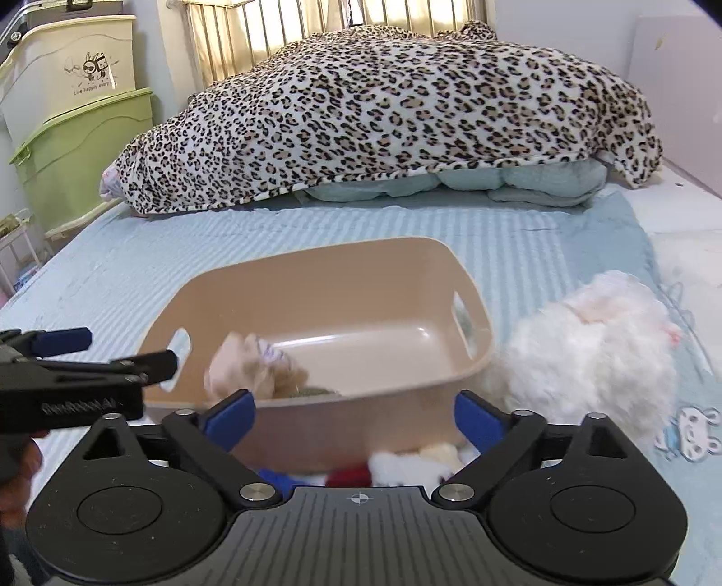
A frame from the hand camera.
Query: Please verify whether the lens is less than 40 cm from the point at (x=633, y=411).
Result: yes
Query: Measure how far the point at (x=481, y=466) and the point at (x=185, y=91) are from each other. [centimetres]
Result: 188.2
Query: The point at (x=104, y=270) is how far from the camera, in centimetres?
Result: 65.2
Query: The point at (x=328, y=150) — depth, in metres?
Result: 0.634
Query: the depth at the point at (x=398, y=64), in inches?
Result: 21.5
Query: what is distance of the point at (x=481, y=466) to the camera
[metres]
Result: 0.066
